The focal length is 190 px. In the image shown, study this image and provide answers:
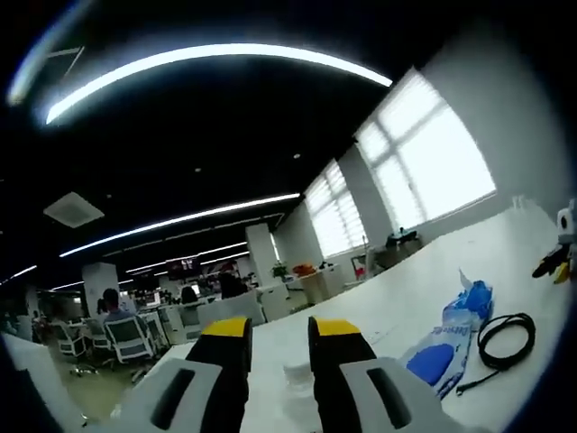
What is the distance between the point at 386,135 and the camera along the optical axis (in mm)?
2387

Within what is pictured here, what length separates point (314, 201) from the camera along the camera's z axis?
490.7 cm

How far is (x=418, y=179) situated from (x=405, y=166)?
0.952 feet

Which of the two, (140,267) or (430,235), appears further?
(140,267)

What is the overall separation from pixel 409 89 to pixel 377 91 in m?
0.720

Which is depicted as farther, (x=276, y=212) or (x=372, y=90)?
(x=276, y=212)

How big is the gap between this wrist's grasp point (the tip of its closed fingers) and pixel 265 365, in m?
0.451

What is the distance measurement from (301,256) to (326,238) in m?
0.902

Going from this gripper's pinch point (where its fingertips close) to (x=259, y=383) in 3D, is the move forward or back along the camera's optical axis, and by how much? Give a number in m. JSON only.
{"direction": "forward", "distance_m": 0.210}

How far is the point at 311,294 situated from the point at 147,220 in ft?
13.112

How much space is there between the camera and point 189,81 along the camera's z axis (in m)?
1.432

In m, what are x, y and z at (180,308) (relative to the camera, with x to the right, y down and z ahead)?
(-1.334, 1.035, 2.038)

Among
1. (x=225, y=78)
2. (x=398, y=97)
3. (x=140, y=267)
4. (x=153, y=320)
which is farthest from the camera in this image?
(x=140, y=267)

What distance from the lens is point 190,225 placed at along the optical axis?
4647mm

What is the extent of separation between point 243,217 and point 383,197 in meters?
3.562

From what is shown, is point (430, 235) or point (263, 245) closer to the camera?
point (430, 235)

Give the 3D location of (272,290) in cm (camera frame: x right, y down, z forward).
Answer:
(-20.6, 108.5, 319.7)

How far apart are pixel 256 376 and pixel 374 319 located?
1.273ft

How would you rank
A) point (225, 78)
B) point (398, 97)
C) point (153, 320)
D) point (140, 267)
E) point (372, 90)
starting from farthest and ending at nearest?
point (140, 267), point (153, 320), point (372, 90), point (398, 97), point (225, 78)

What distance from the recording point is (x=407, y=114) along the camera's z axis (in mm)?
1889

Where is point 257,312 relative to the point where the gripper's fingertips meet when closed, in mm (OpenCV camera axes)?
(-207, 598, 1241)

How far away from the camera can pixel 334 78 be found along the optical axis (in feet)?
6.420

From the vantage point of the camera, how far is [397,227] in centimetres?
261.8

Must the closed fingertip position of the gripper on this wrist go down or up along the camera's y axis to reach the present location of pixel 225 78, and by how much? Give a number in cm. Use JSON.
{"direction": "up", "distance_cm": 174.5}

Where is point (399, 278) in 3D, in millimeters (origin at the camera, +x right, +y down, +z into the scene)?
(592, 257, 830)

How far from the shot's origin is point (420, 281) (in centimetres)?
63.0

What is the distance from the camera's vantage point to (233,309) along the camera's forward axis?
1.337 metres
